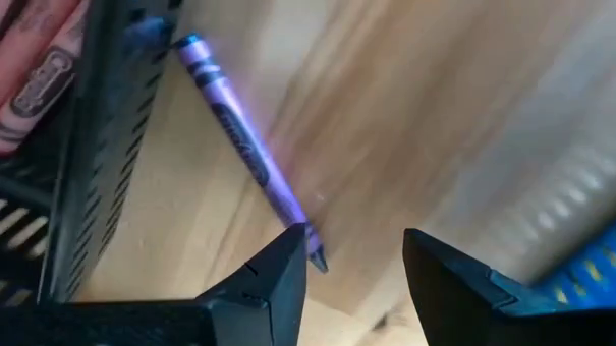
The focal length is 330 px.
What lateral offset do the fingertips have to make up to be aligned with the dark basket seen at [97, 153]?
I'd say 0.056 m left.
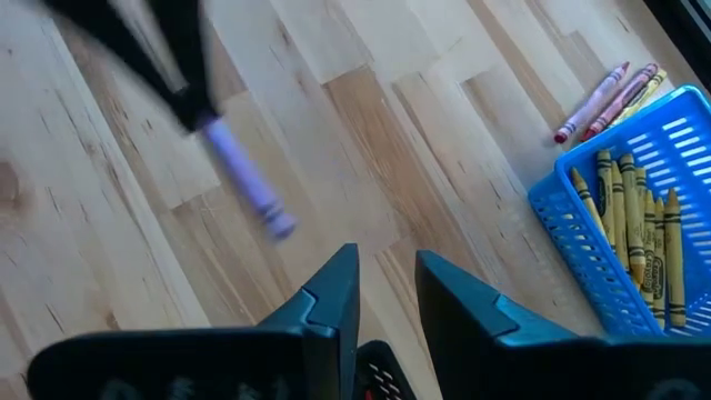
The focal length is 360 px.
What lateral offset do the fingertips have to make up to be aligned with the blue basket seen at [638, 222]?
I'd say 0.179 m right.
